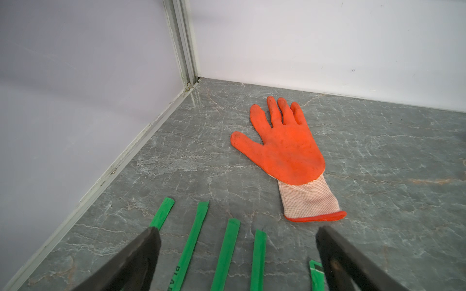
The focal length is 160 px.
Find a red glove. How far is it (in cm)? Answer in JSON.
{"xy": [288, 157], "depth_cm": 24.6}
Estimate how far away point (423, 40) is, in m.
0.293
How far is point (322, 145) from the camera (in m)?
0.271
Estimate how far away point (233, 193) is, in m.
0.217
